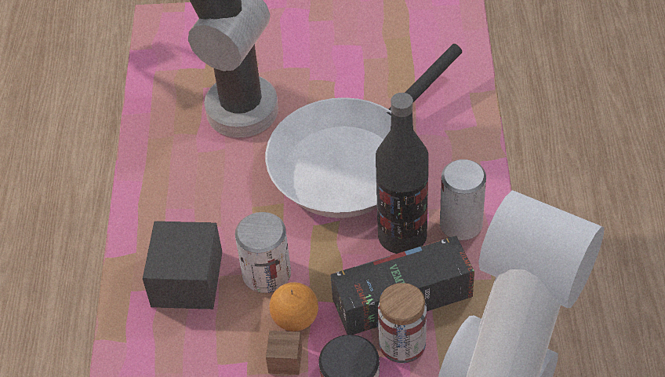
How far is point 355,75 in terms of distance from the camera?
208.5 cm

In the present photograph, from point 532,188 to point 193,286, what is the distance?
4.190 ft

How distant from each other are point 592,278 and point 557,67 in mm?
650

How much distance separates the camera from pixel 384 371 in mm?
1714

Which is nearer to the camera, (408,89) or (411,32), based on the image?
(408,89)

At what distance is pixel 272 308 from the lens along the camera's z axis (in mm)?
1733

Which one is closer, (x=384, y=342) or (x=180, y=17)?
(x=384, y=342)

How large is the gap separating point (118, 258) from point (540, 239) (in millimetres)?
741

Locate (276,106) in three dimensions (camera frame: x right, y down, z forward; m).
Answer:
(-0.094, -0.137, 2.016)

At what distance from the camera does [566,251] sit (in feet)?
4.535

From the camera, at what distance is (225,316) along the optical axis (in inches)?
70.31

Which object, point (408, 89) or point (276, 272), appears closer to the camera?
point (276, 272)

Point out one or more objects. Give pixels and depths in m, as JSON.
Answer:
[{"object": "jar", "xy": [402, 323], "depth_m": 1.638}]

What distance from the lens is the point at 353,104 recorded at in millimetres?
1991

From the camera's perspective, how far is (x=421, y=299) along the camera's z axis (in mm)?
1651

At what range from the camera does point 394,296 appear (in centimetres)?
165.7

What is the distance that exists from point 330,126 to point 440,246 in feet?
1.133

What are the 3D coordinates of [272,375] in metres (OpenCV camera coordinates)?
(-0.085, 0.265, 1.719)
